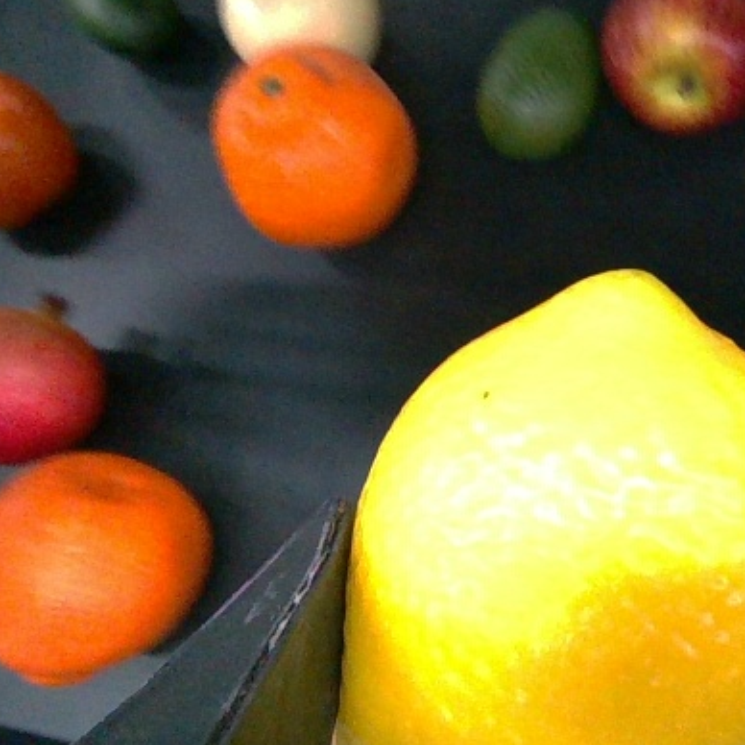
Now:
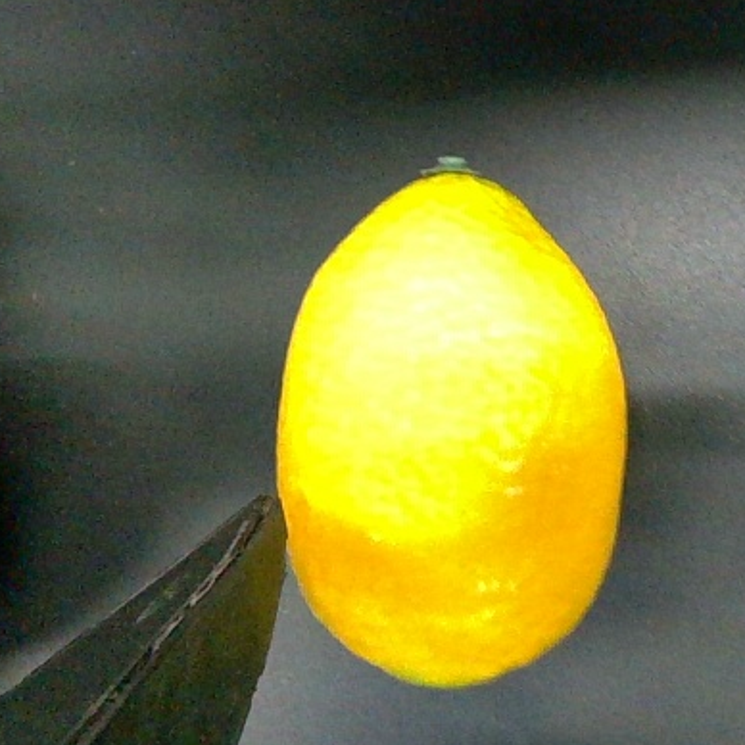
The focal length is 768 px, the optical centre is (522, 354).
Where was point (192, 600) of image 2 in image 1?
on the gripper
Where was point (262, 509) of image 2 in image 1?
on the gripper
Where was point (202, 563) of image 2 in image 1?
on the gripper
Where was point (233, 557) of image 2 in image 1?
on the gripper
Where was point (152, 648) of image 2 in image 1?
on the gripper
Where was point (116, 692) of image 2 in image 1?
on the gripper
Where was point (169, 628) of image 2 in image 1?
on the gripper
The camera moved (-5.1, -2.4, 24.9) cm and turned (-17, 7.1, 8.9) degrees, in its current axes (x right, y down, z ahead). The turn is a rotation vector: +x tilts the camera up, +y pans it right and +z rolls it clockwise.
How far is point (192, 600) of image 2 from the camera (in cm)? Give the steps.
Same point in image 1: it moves with the camera, so can't triangulate
Estimated depth ≈ 7.8 cm
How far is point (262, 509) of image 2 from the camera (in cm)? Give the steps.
Same point in image 1: it moves with the camera, so can't triangulate
Estimated depth ≈ 9.3 cm
